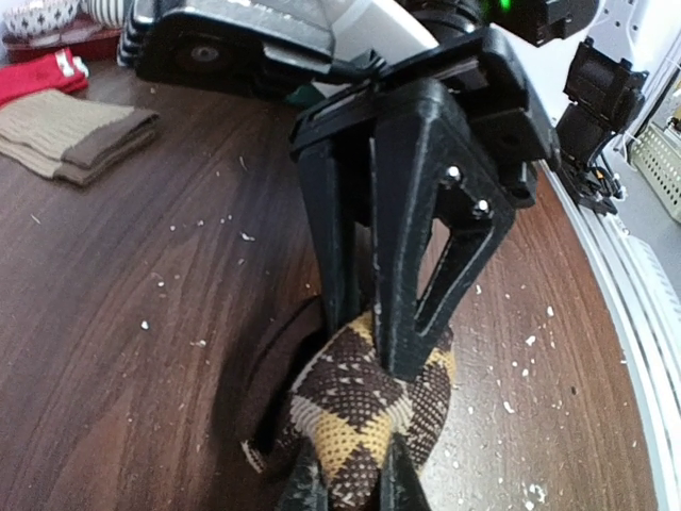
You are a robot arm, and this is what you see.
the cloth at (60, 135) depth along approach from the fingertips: 12.9cm
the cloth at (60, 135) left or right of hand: Left
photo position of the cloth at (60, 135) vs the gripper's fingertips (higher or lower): Higher
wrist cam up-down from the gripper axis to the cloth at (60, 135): 9.2cm up
